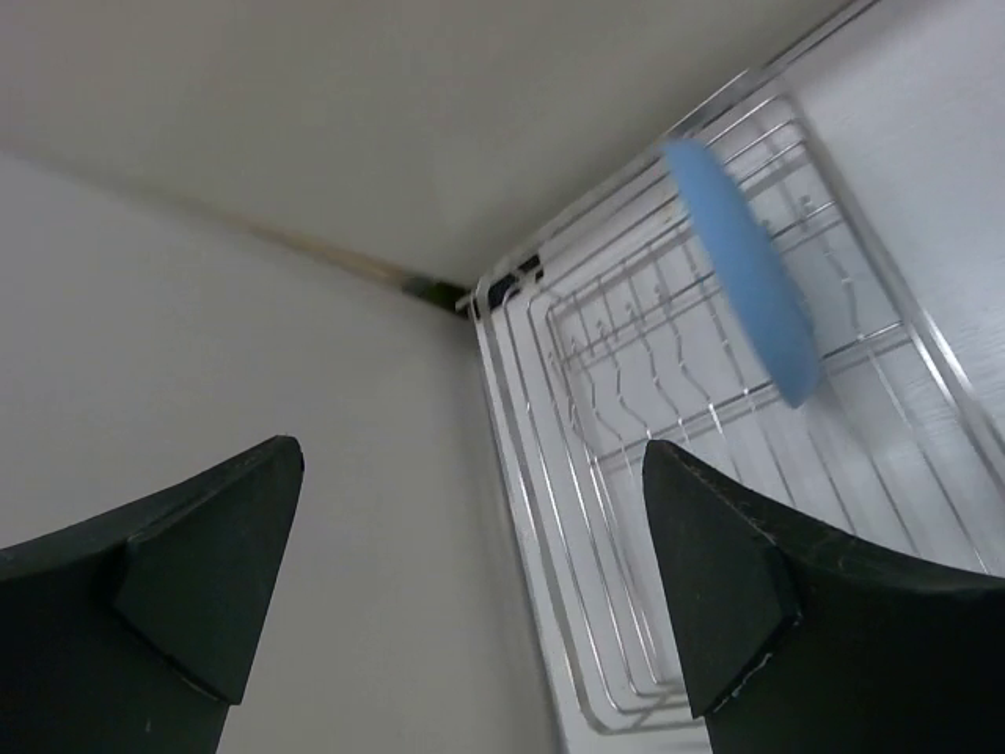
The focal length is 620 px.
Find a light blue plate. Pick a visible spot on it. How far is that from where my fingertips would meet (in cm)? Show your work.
Where the fingertips would meet: at (468, 452), depth ≈ 14.9 cm
Light blue plate: at (762, 294), depth ≈ 33.5 cm
Forward = object depth − fingertip depth = 33.5 − 14.9 = 18.6 cm
Right of the fingertips ≈ 15.4 cm
Down from the fingertips ≈ -6.5 cm
Total distance = √(forward² + right² + down²) = √(18.6² + 15.4² + (-6.5)²) = 25.0 cm
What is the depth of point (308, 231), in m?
0.637
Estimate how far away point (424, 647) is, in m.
0.564
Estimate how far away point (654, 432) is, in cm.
56.3
